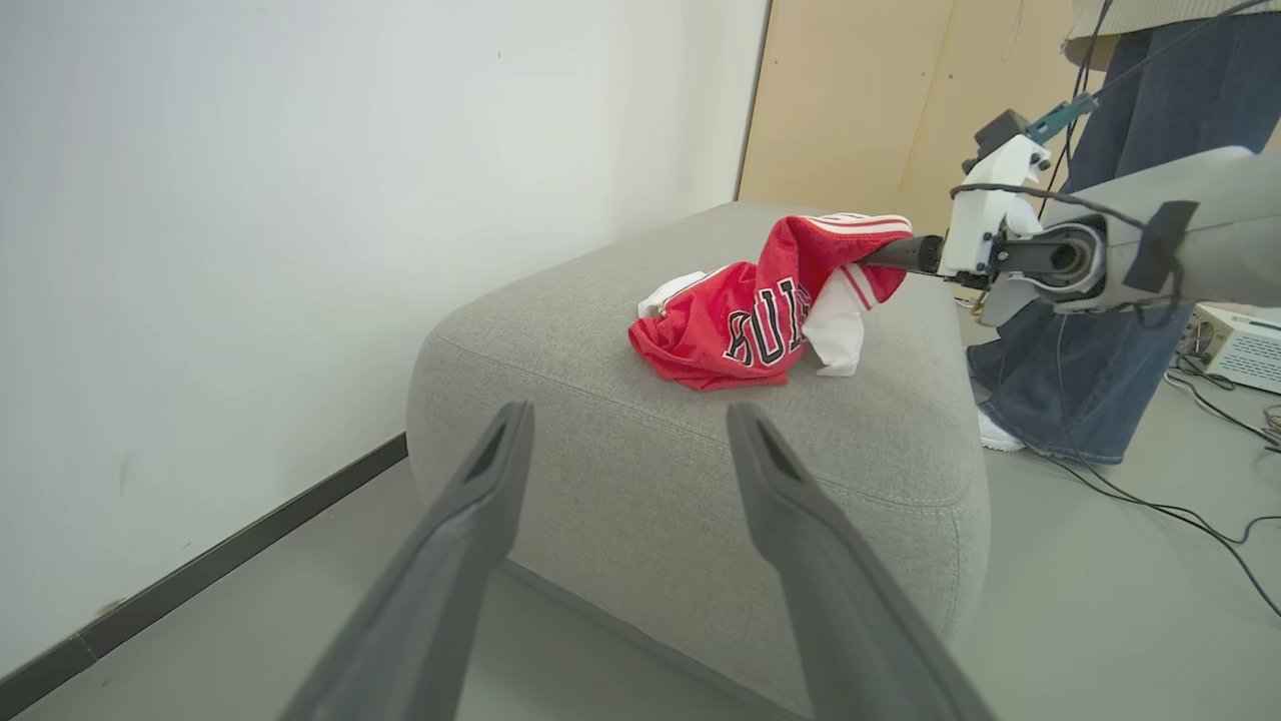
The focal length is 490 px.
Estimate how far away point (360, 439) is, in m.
0.717
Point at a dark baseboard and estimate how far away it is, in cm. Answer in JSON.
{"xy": [228, 552], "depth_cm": 58.1}
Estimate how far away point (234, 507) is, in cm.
57.8
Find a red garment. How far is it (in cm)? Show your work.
Location: (723, 341)
Edge pixels: (671, 380), (901, 217)
Size in pixels = sqrt((901 - 671)^2 + (380 - 217)^2) = 282 px
Physical size: about 22.8 cm
Depth = focal length * physical size / size in pixels = 490 * 22.8 / 282 = 39.6 cm
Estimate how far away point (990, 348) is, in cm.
106.2
